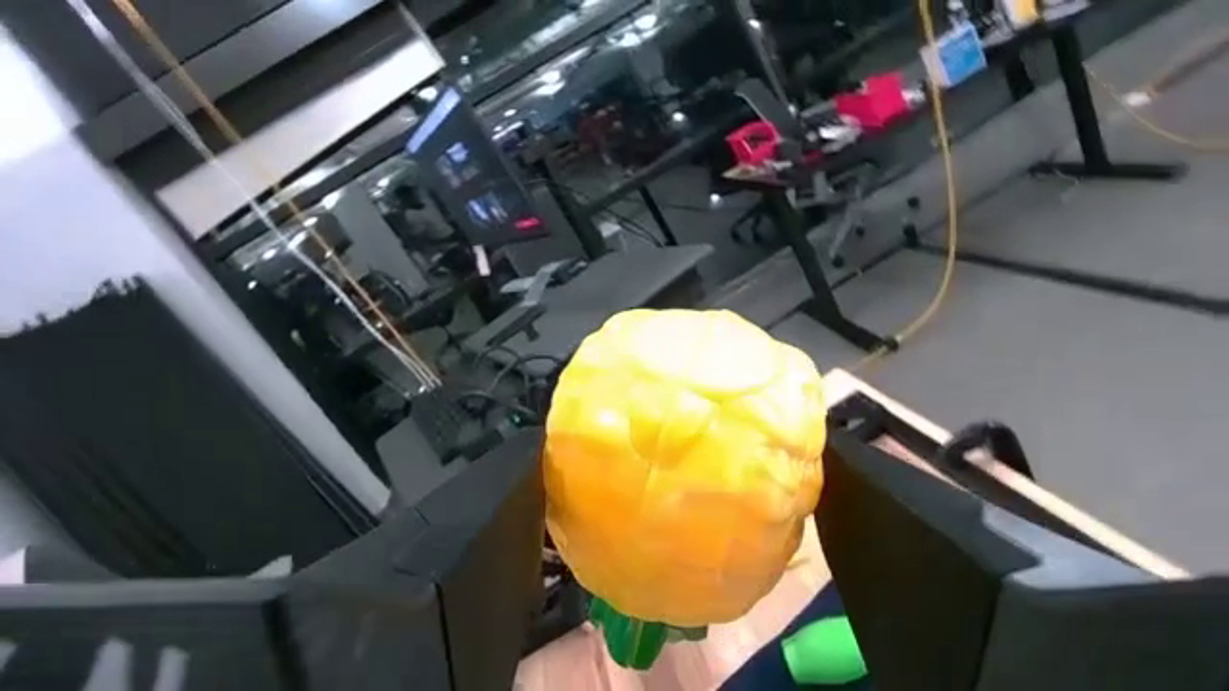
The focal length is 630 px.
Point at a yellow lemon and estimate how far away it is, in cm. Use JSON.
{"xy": [686, 467], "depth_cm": 8.5}
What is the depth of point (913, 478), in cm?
8.3
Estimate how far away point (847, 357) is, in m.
2.59
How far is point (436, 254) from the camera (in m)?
3.66
